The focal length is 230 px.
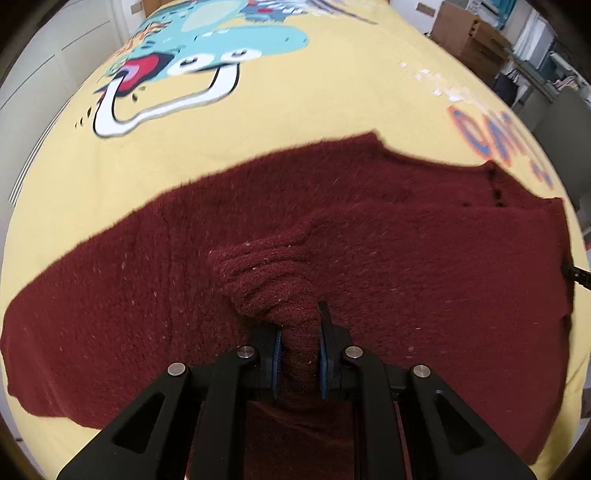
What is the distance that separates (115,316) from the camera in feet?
0.370

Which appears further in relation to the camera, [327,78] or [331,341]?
[327,78]

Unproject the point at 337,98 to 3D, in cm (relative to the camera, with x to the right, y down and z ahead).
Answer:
(4.4, -16.9, 21.1)

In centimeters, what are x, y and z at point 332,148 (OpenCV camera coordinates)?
(2.9, -8.3, 17.0)

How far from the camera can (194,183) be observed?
0.502 feet

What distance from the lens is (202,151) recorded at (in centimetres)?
17.7

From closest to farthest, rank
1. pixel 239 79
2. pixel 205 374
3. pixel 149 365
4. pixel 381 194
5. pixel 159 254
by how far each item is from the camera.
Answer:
pixel 205 374, pixel 149 365, pixel 159 254, pixel 381 194, pixel 239 79

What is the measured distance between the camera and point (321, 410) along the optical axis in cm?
10.3

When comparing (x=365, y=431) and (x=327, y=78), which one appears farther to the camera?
(x=327, y=78)

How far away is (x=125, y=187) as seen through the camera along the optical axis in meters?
0.164

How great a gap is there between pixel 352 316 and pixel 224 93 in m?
0.262

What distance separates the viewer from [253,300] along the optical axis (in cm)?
11.7

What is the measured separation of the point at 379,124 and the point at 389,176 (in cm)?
7.2

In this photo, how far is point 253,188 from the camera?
15.3 cm

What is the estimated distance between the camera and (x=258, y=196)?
15.1 centimetres

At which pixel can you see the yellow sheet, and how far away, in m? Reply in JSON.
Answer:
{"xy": [332, 92], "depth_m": 0.216}

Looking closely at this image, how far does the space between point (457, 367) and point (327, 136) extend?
0.699 feet

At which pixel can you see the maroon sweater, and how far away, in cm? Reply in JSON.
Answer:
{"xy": [424, 259], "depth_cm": 14.2}

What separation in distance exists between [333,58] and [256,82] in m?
0.152
